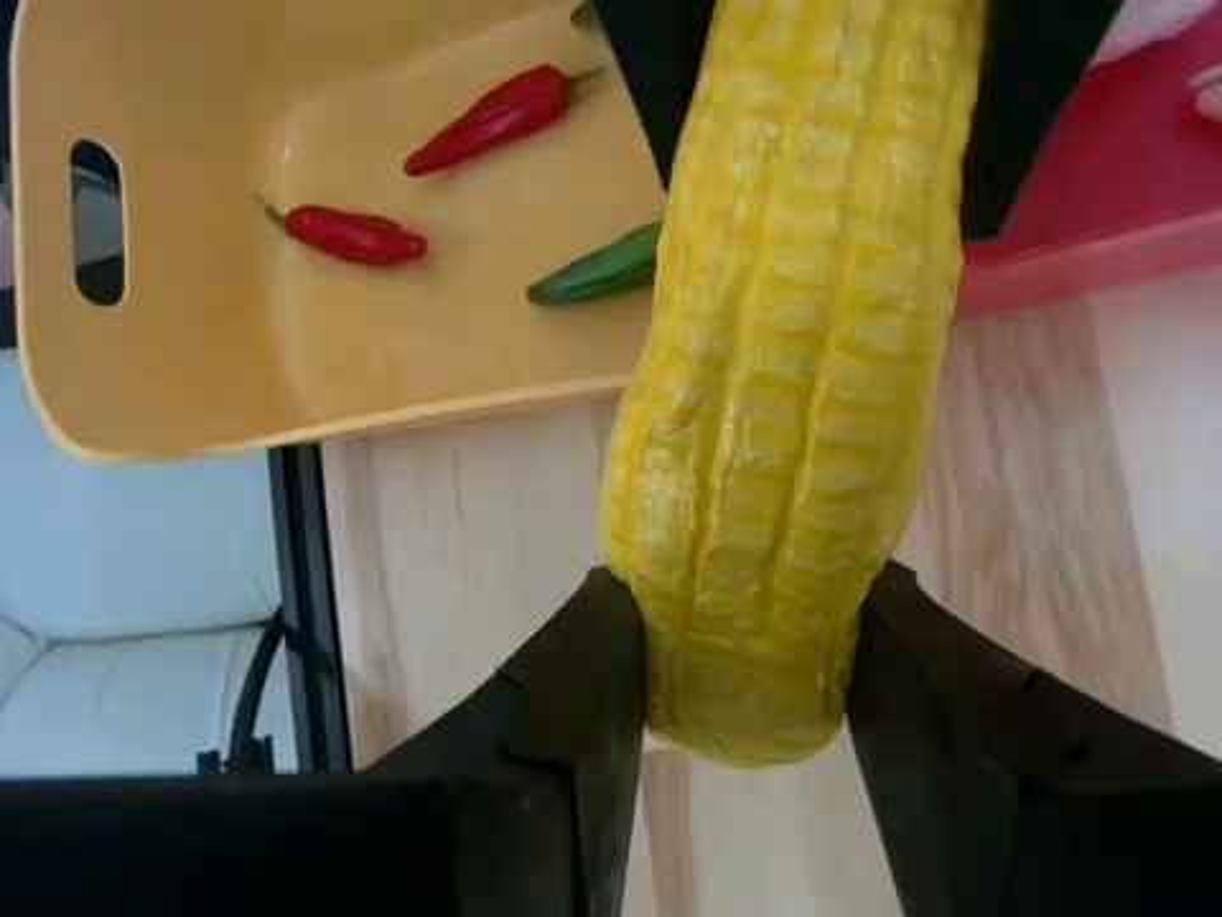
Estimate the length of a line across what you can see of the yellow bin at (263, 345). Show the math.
Real span: about 15.8 cm
Edges: (19, 230), (627, 230)
Span in pixels = 627 - 19 = 608 px
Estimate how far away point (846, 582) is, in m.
0.090
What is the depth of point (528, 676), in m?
0.074
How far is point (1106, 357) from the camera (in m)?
0.197
